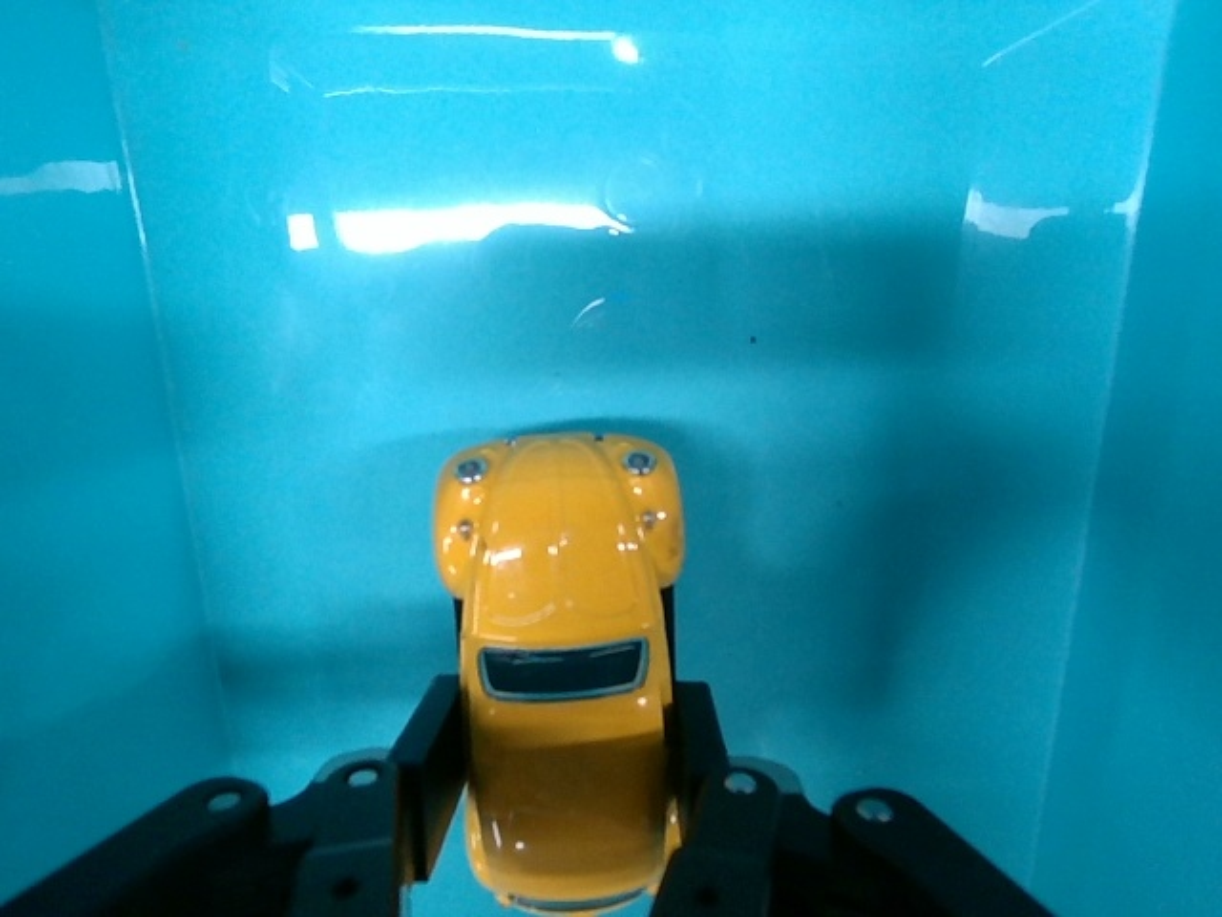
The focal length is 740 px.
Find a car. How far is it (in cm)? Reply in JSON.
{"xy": [558, 526], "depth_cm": 13.6}
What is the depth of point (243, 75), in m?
0.156
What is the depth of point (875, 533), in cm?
18.3
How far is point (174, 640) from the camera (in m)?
0.170
